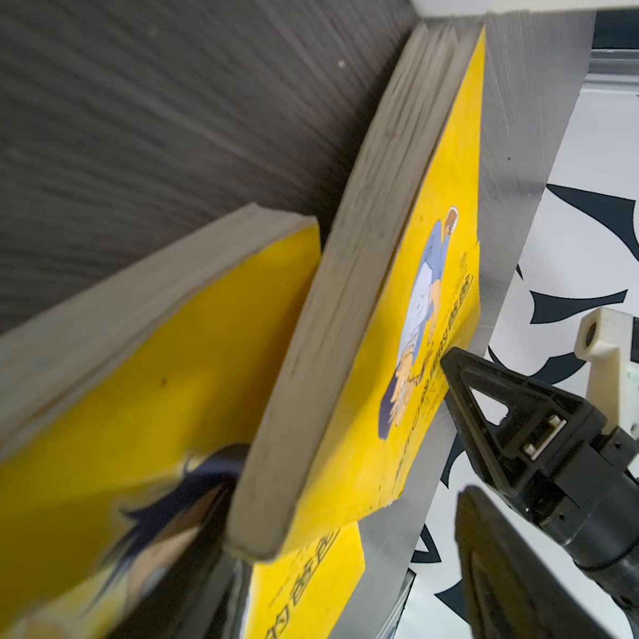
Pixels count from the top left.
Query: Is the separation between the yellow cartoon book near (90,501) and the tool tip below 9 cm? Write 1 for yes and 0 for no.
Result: 1
